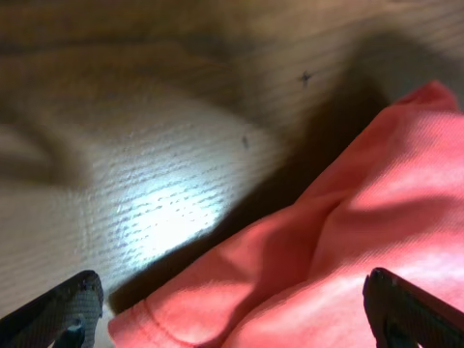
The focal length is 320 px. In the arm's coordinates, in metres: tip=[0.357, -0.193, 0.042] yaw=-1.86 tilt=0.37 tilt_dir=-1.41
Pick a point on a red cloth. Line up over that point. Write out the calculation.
Red cloth: pixel (420, 208)
Spot straight below the gripper: (193, 215)
Error right in the image: about 0.085 m
Error up in the image: about 0.011 m
Image right, in the arm's axes = (cos(yaw), sin(yaw)) = (cos(-1.86), sin(-1.86)) = (-0.285, -0.958)
Image up, in the arm's axes = (-sin(yaw), cos(yaw)) = (0.958, -0.285)
Move = error right * image right + error up * image up = 0.085 * (-0.285, -0.958) + 0.011 * (0.958, -0.285) = (-0.014, -0.085) m
Goal = tip + move = (0.357, -0.193) + (-0.014, -0.085) = (0.343, -0.278) m
Distance to move = sqrt((-0.014)^2 + (-0.085)^2) = 0.086 m
Lined up to begin with (within 0.02 m)? 0.086 >= 0.02, so no
